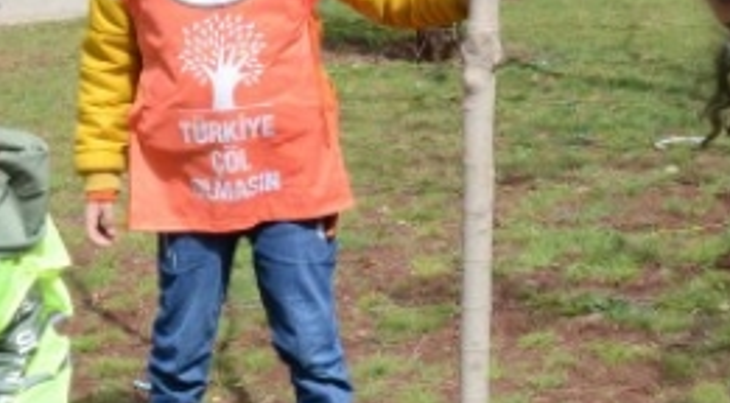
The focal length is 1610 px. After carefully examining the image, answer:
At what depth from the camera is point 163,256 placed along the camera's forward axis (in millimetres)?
3837

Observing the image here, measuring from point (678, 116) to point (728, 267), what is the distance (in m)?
3.07

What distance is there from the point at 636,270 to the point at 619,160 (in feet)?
6.35

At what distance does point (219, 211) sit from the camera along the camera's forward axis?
3757 mm

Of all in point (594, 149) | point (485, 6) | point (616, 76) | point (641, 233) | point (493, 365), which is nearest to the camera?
point (485, 6)

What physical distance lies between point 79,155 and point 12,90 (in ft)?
24.0

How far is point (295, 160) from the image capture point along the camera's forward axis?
376 cm

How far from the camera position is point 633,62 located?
1110 centimetres

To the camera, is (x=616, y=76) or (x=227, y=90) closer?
(x=227, y=90)

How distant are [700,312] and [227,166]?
258cm

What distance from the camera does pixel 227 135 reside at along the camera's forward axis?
147 inches

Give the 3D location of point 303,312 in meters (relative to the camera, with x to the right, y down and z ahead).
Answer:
(-0.15, 0.26, 3.82)

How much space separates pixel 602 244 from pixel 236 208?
125 inches

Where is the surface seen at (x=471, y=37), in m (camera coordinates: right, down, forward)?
(0.22, -0.33, 3.29)

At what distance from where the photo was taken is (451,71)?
11.4m

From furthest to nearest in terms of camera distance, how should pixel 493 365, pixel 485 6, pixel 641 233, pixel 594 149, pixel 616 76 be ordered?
1. pixel 616 76
2. pixel 594 149
3. pixel 641 233
4. pixel 493 365
5. pixel 485 6

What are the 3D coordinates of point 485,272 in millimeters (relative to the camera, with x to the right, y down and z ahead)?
(258, 153, 3434)

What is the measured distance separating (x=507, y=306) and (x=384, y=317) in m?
0.47

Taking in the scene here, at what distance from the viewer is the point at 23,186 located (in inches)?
128

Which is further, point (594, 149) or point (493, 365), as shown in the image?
point (594, 149)

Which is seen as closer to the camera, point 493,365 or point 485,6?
point 485,6

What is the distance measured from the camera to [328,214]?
3813 millimetres

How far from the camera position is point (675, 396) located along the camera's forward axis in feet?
16.3
